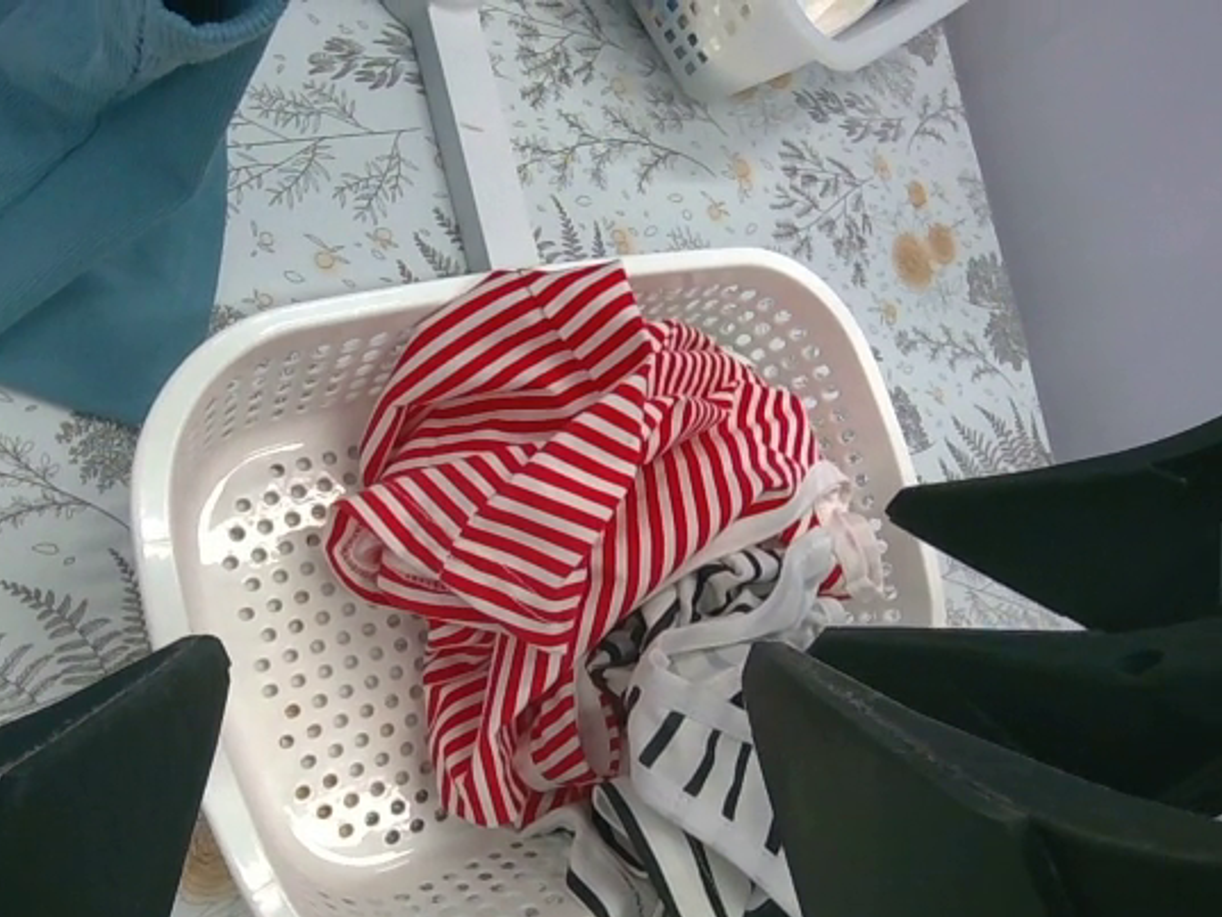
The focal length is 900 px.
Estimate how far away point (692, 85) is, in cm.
50.7
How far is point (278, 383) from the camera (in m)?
0.331
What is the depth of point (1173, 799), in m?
0.192
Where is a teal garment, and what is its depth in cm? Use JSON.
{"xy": [71, 114], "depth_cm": 28.8}
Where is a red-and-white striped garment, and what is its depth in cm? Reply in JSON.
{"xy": [563, 444], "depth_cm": 30.1}
